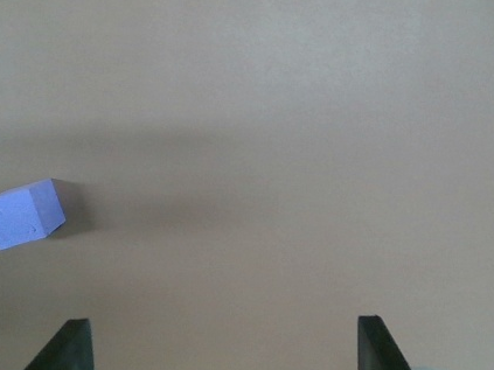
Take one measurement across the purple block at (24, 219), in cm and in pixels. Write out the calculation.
Real span ≈ 6.4 cm
Opposite edges: (14, 188), (32, 241)
Span in the image = √((32 − 14)² + (241 − 188)²) = 56 px
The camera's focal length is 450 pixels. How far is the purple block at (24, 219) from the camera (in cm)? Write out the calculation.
Depth = focal length × real span / span in the image = 450 × 6.4 / 56 = 51.4 cm
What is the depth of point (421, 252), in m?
0.61
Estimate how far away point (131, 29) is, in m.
0.55
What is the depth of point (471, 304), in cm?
62.5
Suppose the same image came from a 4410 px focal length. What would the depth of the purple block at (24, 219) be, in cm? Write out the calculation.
Depth = focal length × real span / span in the image = 4410 × 6.4 / 56 = 504.0 cm
